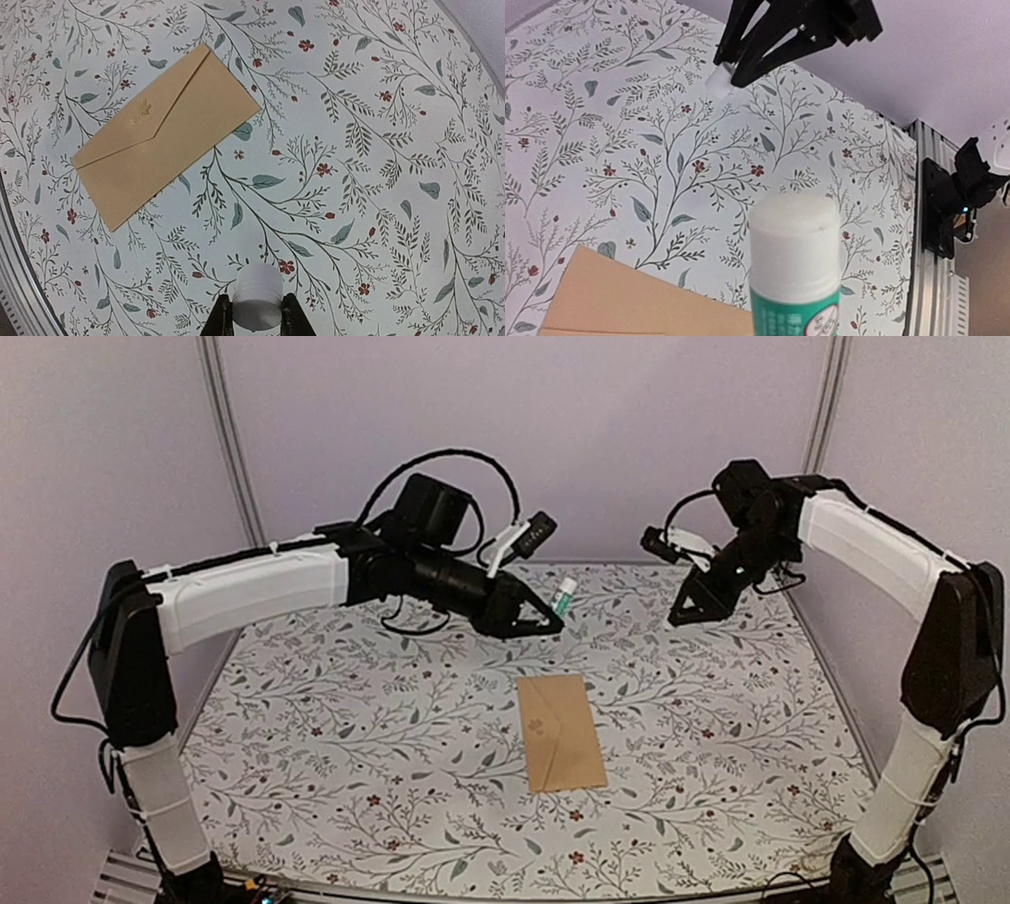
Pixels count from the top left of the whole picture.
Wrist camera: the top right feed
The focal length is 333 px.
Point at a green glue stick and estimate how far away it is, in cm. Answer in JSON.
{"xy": [795, 285], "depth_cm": 5.7}
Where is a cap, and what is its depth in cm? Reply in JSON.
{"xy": [721, 81], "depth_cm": 22.3}
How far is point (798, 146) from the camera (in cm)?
47.2
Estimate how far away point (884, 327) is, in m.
0.378
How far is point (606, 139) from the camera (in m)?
0.341
